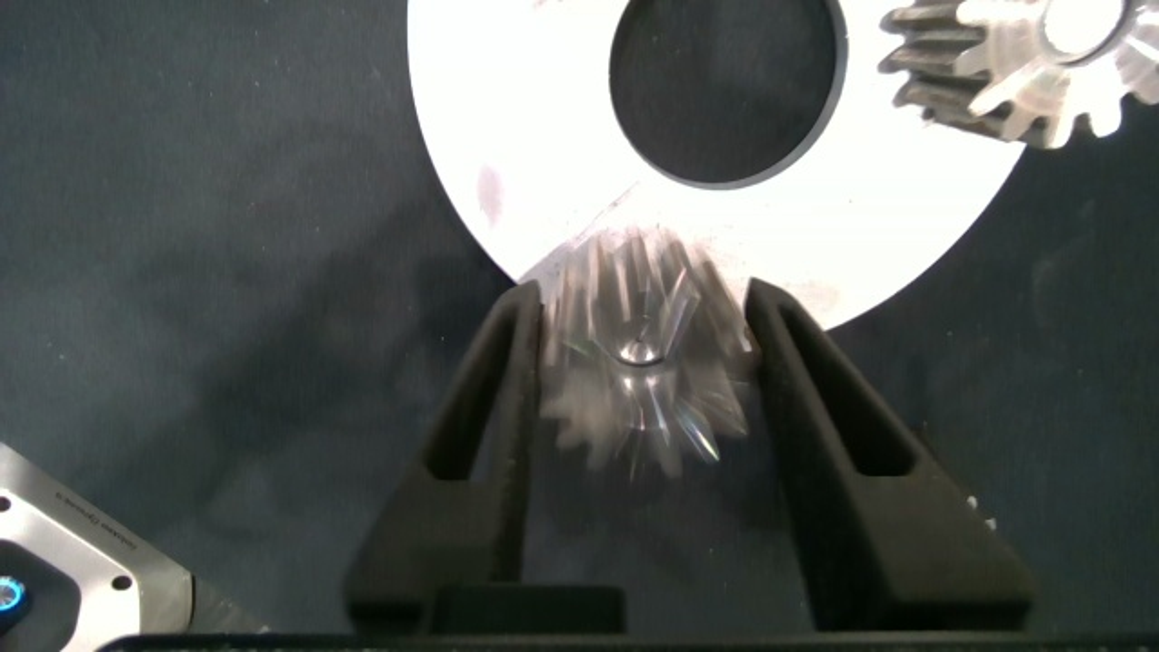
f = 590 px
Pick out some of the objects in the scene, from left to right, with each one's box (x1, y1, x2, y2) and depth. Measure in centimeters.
silver metal plate: [0, 444, 194, 652], 27.6 cm
white ring: [407, 0, 1021, 328], 13.6 cm

